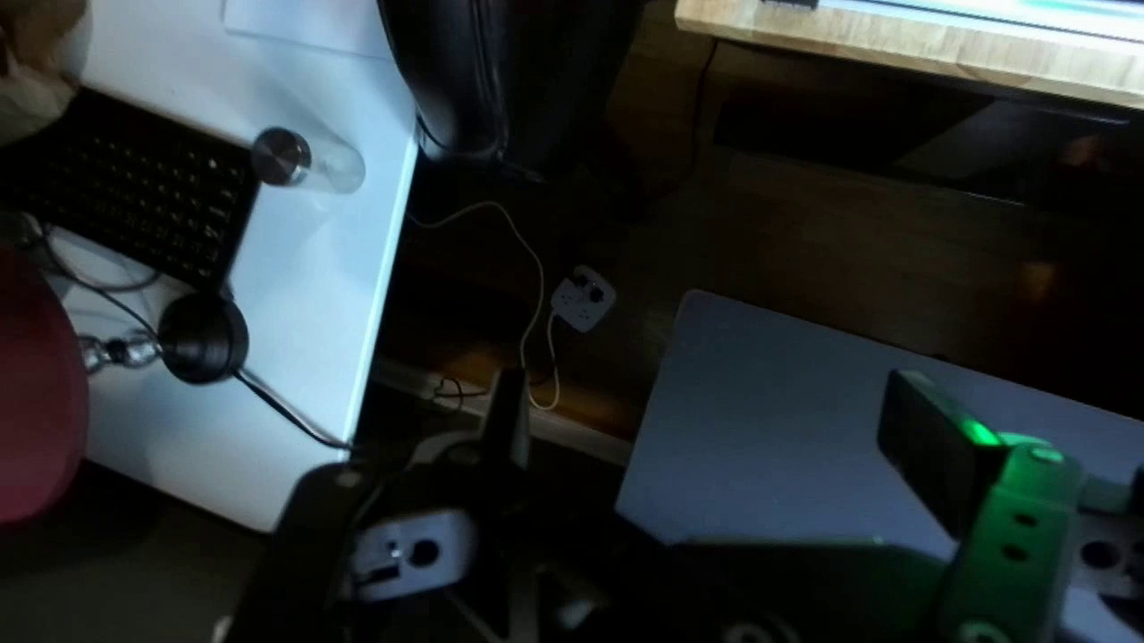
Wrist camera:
Prompt: Which one is more distant from the lens: the white power strip at (584, 299) or the keyboard at (134, 187)?
Response: the white power strip

Prompt: Not the length, the width: how wide is the white power strip at (584, 299) (inches)?
Response: 4.1 inches

Prompt: How far off is the red-shaded lamp at (37, 385) from whoever took this picture (inches)?
Response: 15.4 inches

